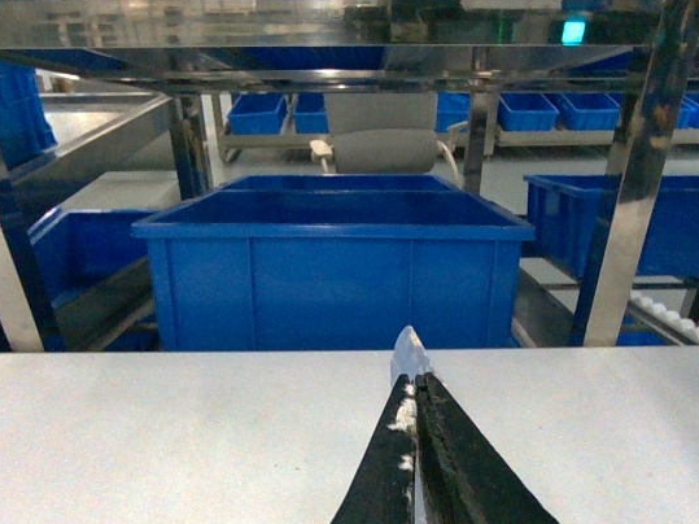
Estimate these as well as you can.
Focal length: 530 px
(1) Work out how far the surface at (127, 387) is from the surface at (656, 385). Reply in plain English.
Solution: The surface at (127, 387) and the surface at (656, 385) sit about 0.543 meters from each other.
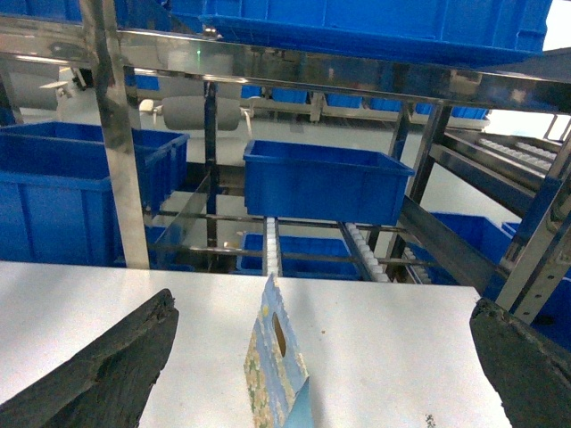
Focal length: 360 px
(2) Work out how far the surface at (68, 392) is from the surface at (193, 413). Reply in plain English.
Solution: The surface at (68, 392) and the surface at (193, 413) sit about 0.384 meters from each other.
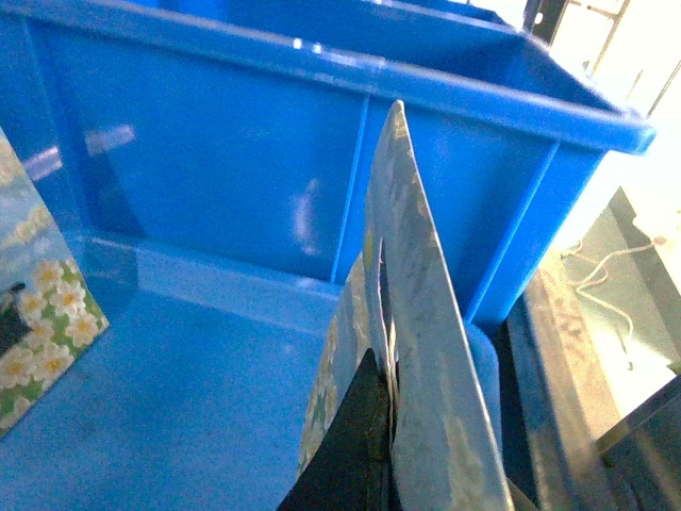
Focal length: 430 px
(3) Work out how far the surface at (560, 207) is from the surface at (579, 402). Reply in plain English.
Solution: The surface at (560, 207) and the surface at (579, 402) sit about 0.115 meters from each other.
